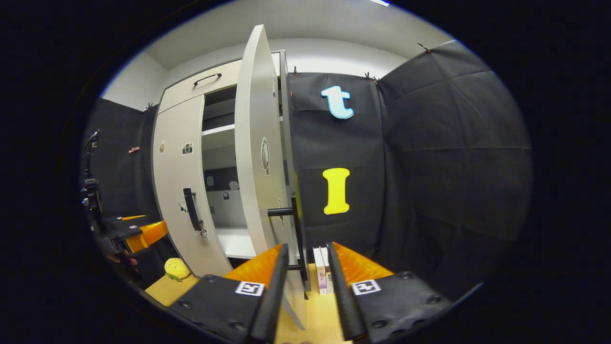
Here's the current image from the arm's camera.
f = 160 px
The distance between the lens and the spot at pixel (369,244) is 38 in.
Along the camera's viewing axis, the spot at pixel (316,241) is 37 in out.
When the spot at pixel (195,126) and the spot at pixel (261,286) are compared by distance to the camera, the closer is the spot at pixel (261,286).
